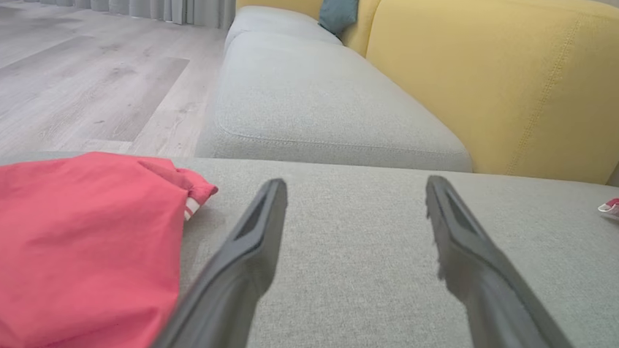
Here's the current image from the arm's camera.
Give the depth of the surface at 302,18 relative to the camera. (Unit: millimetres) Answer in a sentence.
The surface at 302,18 lies at roughly 2201 millimetres from the camera.
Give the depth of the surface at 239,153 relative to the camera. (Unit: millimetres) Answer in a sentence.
The surface at 239,153 lies at roughly 643 millimetres from the camera.
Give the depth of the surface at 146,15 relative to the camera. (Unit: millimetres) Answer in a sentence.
The surface at 146,15 lies at roughly 3363 millimetres from the camera.
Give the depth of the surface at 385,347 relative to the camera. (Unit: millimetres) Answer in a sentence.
The surface at 385,347 lies at roughly 249 millimetres from the camera.
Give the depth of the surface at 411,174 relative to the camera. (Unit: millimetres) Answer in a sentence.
The surface at 411,174 lies at roughly 516 millimetres from the camera.
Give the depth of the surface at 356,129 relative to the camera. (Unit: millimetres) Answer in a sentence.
The surface at 356,129 lies at roughly 702 millimetres from the camera.
